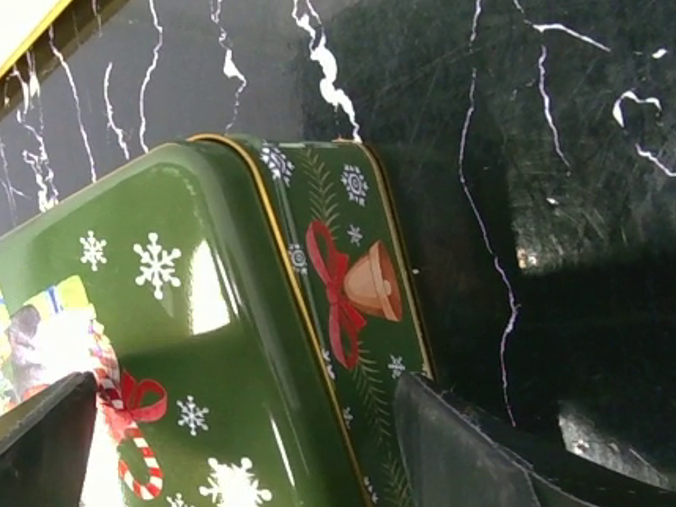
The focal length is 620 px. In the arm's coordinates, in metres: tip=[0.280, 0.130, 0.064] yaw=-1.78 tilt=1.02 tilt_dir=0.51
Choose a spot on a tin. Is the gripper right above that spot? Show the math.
Tin: at (371, 293)
Spot straight below the gripper: (243, 387)
Gap right in the picture ≈ 0.018 m
Gap up in the picture ≈ 0.022 m
Picture right, in the arm's axes = (cos(yaw), sin(yaw)) = (cos(-1.78), sin(-1.78)) = (-0.208, -0.978)
Picture up, in the arm's axes = (-sin(yaw), cos(yaw)) = (0.978, -0.208)
Move = gap right · picture right + gap up · picture up = 0.018 · (-0.208, -0.978) + 0.022 · (0.978, -0.208) = (0.018, -0.022) m
Goal = tip + move = (0.280, 0.130) + (0.018, -0.022) = (0.298, 0.108) m
Distance to move = √(0.018² + (-0.022)²) = 0.028 m
Lined up (within 0.02 m)? 0.028 ≥ 0.02, so no
